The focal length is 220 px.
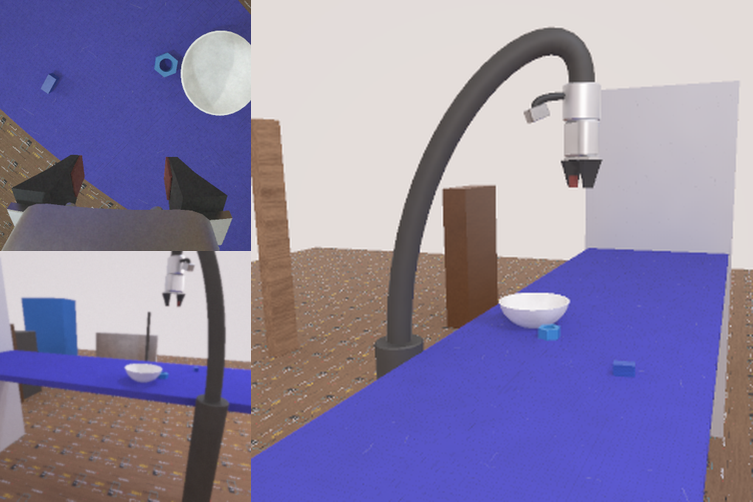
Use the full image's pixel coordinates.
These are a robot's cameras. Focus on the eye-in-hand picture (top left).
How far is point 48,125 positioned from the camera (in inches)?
18.02

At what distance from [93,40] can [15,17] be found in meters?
0.179

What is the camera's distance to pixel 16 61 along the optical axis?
0.412 m

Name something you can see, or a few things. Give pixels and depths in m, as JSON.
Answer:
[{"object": "bowl", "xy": [220, 72], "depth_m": 0.386}, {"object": "nut", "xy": [169, 71], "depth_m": 0.379}, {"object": "block", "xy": [49, 83], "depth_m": 0.404}]

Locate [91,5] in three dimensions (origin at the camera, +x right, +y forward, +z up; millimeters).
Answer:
(-66, 365, 222)

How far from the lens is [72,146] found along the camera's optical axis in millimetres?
470

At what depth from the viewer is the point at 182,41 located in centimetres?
37.6

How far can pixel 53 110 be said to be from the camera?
44.4 centimetres

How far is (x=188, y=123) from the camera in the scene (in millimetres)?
432

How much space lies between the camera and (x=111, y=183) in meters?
0.498

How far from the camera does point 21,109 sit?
17.70 inches

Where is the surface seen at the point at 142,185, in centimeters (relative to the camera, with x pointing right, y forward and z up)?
(3.9, 49.4, -13.9)

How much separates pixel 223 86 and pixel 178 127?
0.124 m
